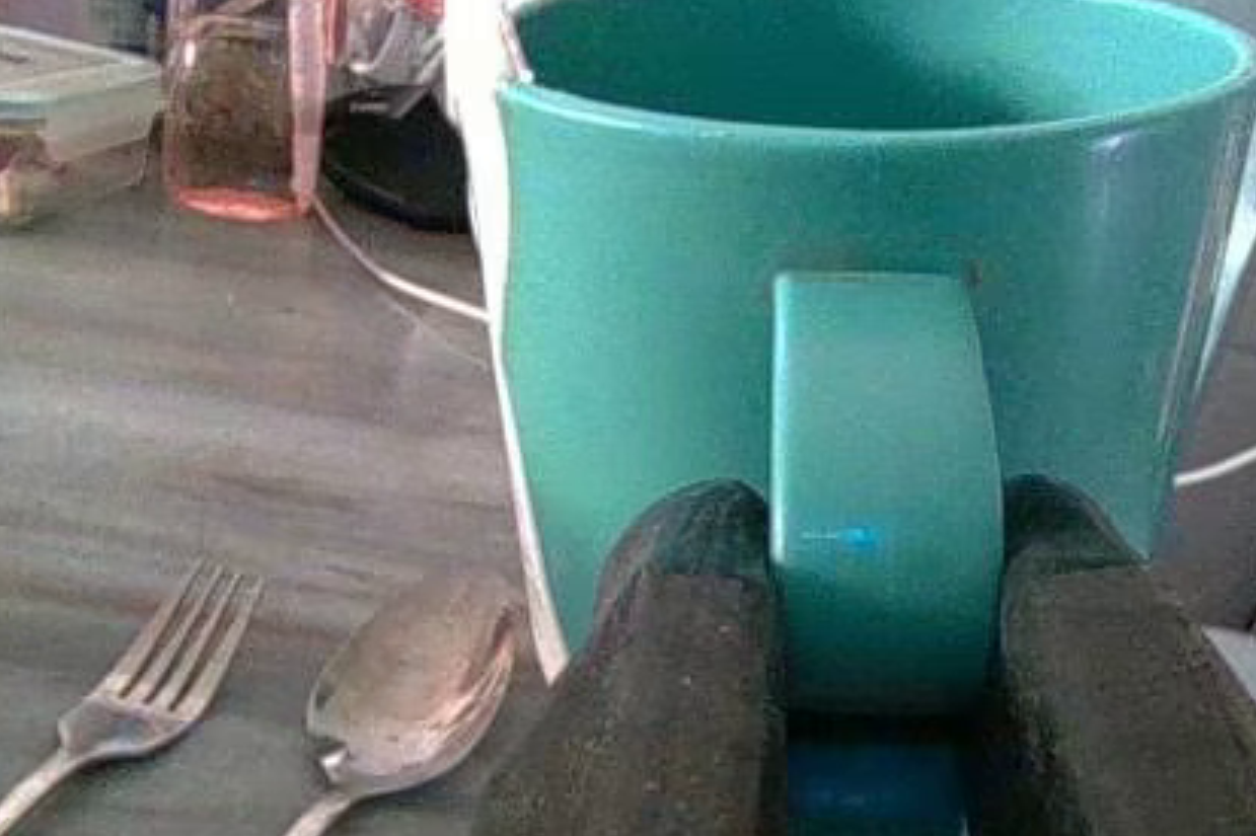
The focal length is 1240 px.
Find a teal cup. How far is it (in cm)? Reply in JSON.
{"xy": [850, 241], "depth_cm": 9.5}
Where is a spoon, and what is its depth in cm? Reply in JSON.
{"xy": [405, 703], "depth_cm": 28.0}
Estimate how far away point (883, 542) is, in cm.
7.8
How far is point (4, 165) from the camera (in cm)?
50.9
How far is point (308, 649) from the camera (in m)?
0.302
